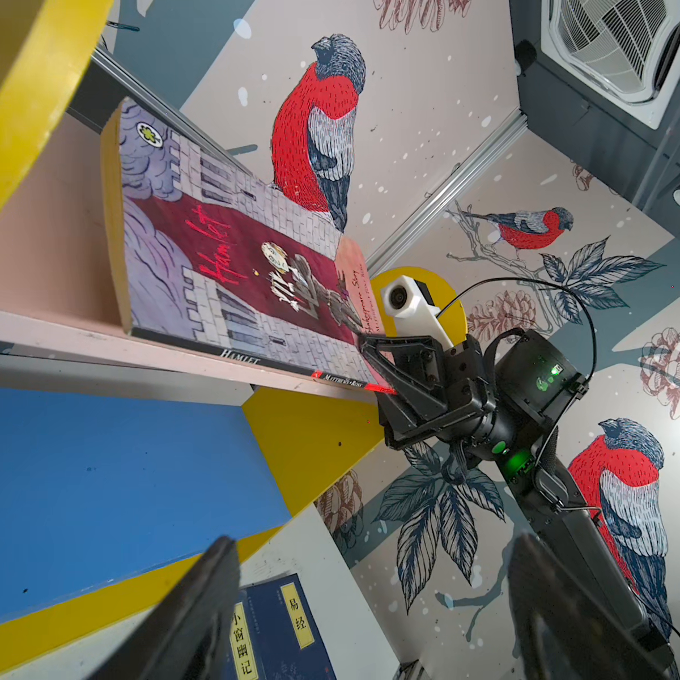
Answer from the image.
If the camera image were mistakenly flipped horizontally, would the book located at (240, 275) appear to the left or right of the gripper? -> Right
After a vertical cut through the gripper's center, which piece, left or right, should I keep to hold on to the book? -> Left
